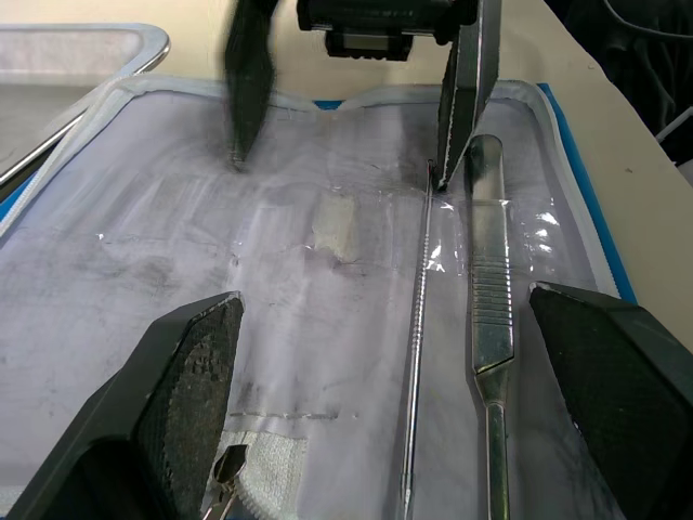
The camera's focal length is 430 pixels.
From the lens, the spot at pixel column 687, row 187 is about 5.2 inches away.
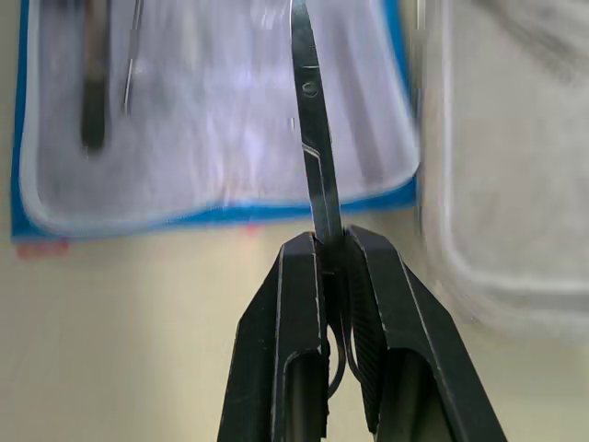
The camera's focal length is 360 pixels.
From the lens, the spot at pixel column 403, row 94 is about 7.3 inches away.
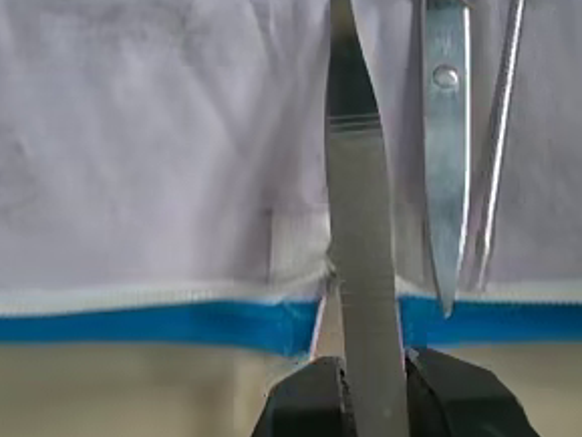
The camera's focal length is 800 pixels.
From the lens, the spot at pixel column 291, row 174 is about 5.7 inches away.
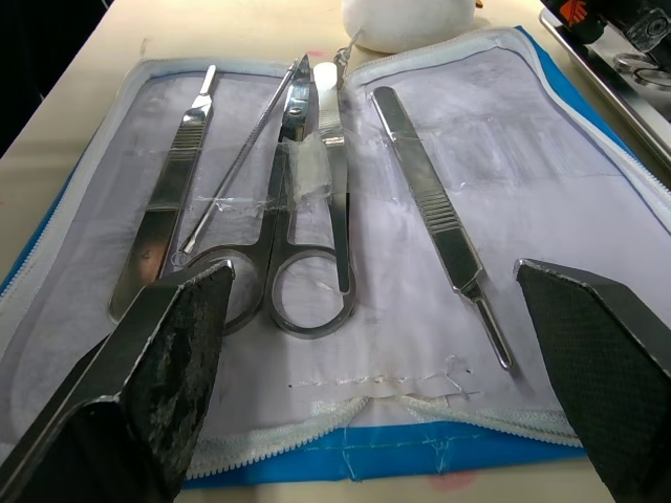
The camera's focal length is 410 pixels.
From the lens, the spot at pixel column 299, row 379 is about 3.2 inches away.
